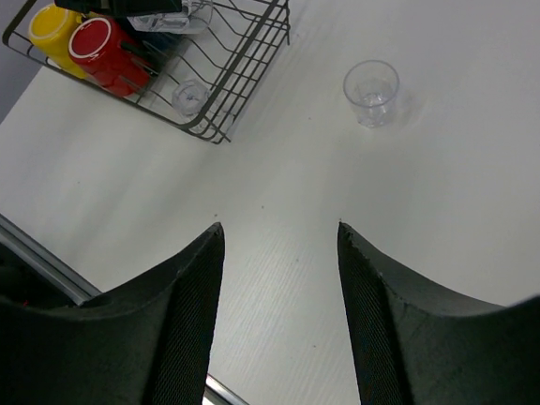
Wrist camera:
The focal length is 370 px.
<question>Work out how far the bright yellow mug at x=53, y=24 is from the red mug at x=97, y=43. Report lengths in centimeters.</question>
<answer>Somewhere around 10.4 cm.</answer>
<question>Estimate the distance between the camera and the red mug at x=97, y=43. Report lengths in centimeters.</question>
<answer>It's 50.2 cm away.</answer>
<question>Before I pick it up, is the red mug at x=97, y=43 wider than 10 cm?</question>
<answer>No</answer>
